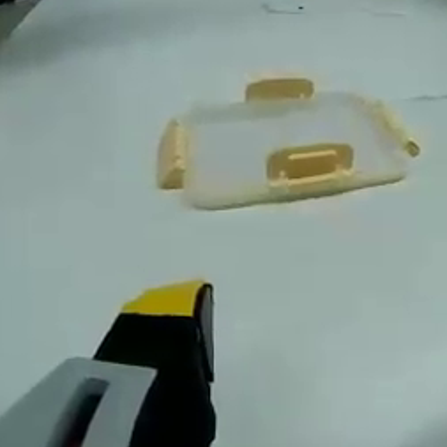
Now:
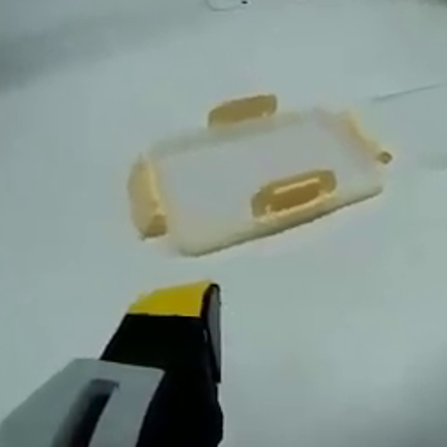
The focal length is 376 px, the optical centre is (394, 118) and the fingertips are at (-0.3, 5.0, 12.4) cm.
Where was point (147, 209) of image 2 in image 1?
[168, 163]
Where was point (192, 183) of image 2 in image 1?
[218, 148]
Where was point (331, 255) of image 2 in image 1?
[340, 228]
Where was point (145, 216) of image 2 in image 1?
[166, 169]
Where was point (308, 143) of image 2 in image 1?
[337, 126]
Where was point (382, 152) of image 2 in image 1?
[409, 142]
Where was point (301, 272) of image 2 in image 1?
[306, 240]
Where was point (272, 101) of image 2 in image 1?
[309, 85]
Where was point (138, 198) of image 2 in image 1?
[164, 153]
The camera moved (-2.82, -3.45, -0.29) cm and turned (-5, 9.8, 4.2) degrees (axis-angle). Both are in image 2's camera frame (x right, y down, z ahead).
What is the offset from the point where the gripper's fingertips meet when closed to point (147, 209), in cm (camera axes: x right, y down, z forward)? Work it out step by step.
Match in image 1: (168, 163)
Lens distortion: too large to triangulate
Estimated depth ≈ 20.1 cm
Right of the camera ≈ -16.1 cm
Down from the camera ≈ 6.0 cm
Offset = (right, down, depth) − fingertips = (-16.1, 6.0, 20.1) − (-0.3, 5.0, 12.4) = (-15.8, 1.0, 7.7) cm
Between the fingers? no
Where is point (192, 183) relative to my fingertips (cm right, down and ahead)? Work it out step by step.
Match in image 1: (218, 148)
Lens distortion: too large to triangulate
Estimated depth ≈ 24.3 cm
Right of the camera ≈ -14.8 cm
Down from the camera ≈ 4.8 cm
Offset = (right, down, depth) − fingertips = (-14.8, 4.8, 24.3) − (-0.3, 5.0, 12.4) = (-14.5, -0.2, 11.9) cm
Between the fingers? no
